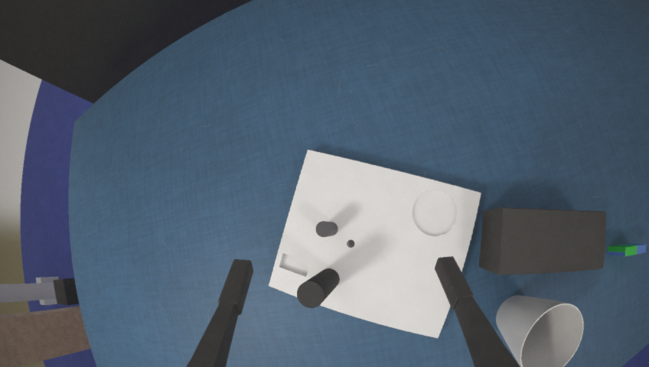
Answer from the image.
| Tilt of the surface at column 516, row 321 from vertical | 7 degrees |
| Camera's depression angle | 74 degrees |
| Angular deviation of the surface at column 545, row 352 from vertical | 7 degrees |
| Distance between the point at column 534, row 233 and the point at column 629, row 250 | 7 inches |
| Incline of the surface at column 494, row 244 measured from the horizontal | 90 degrees |
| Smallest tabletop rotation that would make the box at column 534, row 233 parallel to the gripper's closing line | 5 degrees |
